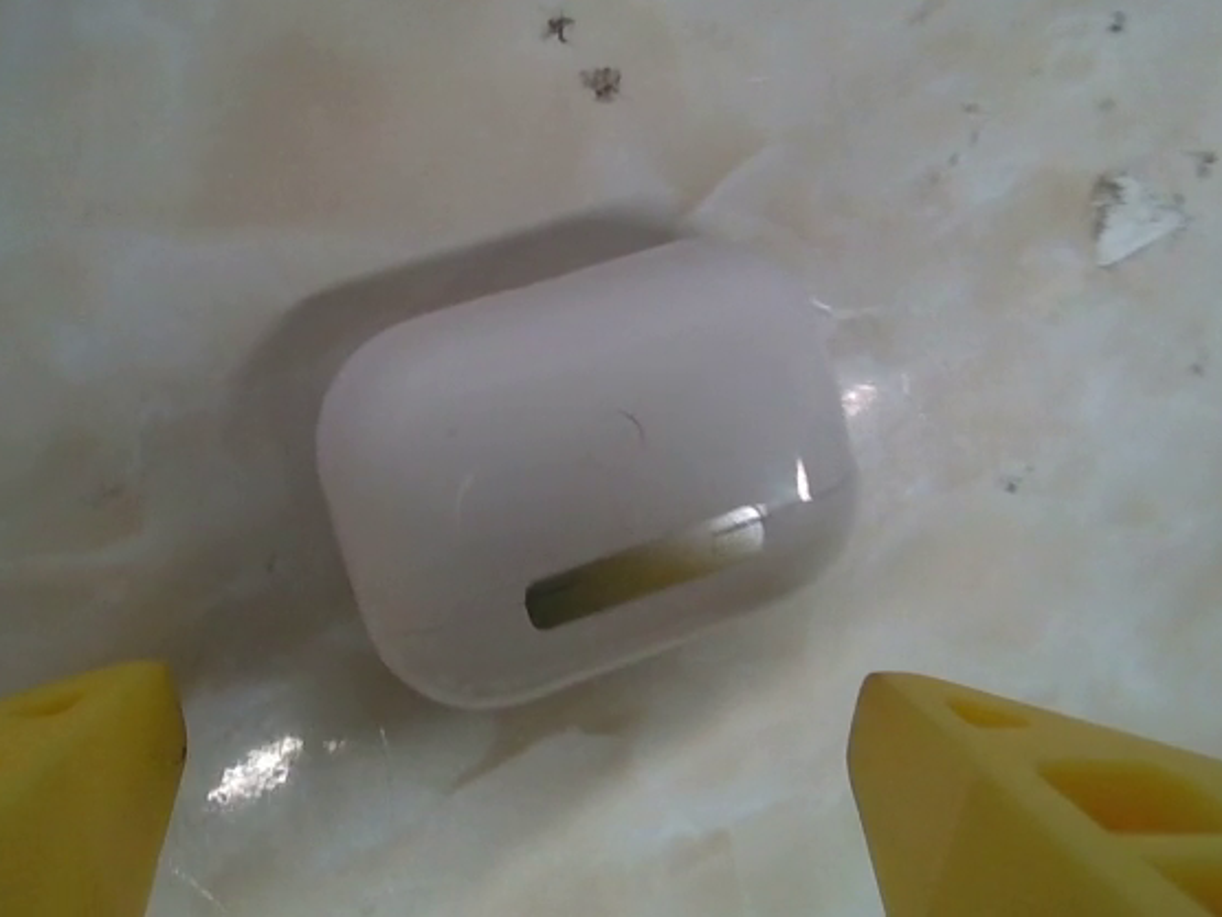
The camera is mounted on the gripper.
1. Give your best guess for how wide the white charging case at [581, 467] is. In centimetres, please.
5.8cm.
